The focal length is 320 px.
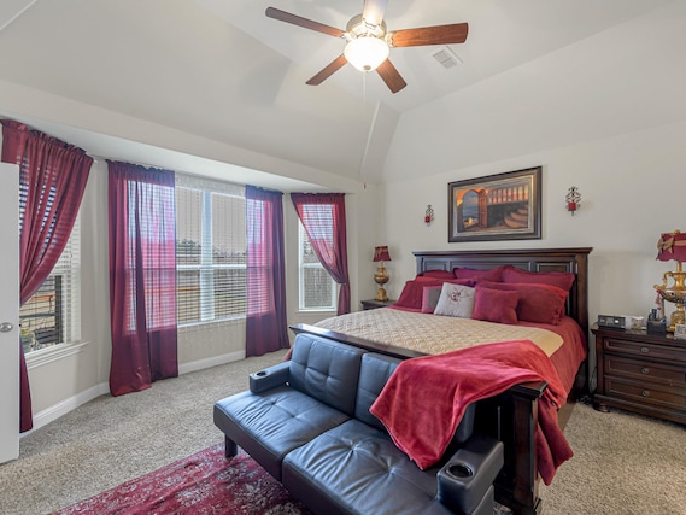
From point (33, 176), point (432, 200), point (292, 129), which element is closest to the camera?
point (33, 176)

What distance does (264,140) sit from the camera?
368 cm

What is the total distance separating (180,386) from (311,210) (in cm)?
283

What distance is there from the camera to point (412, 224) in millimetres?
4803

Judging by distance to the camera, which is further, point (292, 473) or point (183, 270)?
point (183, 270)

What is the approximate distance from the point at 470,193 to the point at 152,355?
4.33m

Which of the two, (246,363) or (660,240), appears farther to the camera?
(246,363)

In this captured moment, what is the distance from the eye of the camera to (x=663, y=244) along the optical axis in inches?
102

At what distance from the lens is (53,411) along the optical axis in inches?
113

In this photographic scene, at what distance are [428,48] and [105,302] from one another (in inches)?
159

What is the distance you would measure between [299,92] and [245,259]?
7.49 feet

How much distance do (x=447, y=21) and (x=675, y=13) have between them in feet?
5.36

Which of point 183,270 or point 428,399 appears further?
point 183,270

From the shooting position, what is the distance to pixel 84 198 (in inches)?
129

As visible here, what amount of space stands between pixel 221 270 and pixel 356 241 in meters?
1.99

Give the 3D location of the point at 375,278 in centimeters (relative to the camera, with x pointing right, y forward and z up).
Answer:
(53, 496, -32)

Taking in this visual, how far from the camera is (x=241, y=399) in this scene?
2.17m

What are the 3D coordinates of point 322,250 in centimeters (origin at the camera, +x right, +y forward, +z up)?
(-30, 485, 11)

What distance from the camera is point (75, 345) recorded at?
3164 millimetres

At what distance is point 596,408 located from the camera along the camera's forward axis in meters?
2.75

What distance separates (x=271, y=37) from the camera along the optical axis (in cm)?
272

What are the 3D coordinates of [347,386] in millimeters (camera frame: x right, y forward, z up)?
(36, 2007, -818)

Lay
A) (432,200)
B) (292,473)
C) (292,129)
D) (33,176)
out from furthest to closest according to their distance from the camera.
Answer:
(432,200) → (292,129) → (33,176) → (292,473)
